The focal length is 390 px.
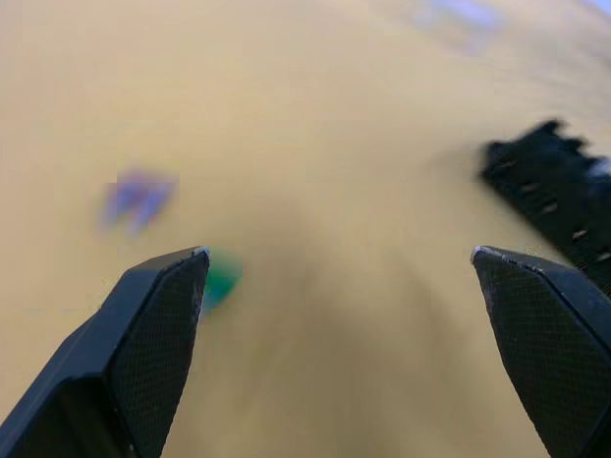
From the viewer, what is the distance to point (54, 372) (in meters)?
0.056

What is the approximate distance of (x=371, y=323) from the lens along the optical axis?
13.5 centimetres

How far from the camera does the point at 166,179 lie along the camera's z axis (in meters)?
0.154

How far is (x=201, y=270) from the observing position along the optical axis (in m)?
0.096

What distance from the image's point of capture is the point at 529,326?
7.8 centimetres

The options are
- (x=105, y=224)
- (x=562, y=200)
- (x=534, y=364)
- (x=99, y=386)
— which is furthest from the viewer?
(x=562, y=200)

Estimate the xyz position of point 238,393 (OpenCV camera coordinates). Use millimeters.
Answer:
(-18, 43, 100)

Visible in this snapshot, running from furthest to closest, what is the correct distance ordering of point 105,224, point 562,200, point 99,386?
point 562,200 > point 105,224 > point 99,386

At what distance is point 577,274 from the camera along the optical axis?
0.073 m

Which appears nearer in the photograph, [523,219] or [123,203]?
[123,203]

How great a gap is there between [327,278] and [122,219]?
3.07 inches

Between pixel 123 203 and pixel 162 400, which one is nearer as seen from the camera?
pixel 162 400

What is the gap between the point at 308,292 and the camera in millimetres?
140

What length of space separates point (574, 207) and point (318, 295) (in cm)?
13.8

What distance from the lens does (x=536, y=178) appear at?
194 millimetres

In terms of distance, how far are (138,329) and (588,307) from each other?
7.6cm

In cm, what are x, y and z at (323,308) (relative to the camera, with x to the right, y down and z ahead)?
(0.6, 2.8, 13.8)

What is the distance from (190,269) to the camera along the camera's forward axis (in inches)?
3.46

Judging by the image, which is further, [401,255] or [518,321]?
[401,255]

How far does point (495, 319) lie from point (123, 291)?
8.3 cm

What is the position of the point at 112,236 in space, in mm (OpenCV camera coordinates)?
(-67, 3, 134)

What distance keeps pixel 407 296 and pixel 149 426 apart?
0.336ft

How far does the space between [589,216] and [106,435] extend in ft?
0.690
